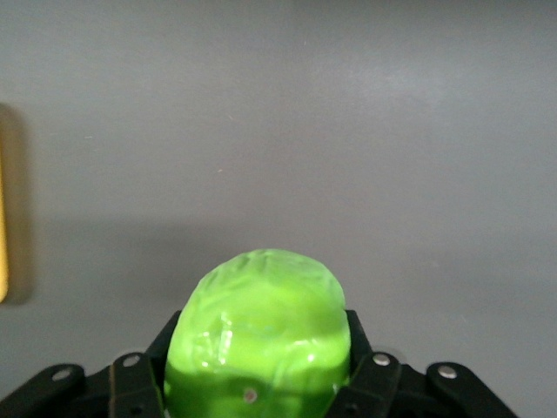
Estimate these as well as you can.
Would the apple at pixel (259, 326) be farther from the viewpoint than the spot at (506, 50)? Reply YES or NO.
NO.
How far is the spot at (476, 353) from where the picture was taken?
44.8 cm.
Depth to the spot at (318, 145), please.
39.8 cm.
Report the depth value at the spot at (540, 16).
36.5 cm.
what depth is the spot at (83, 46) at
38.3 cm.
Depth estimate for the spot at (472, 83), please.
38.0 cm.
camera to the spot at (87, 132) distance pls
40.3 cm.
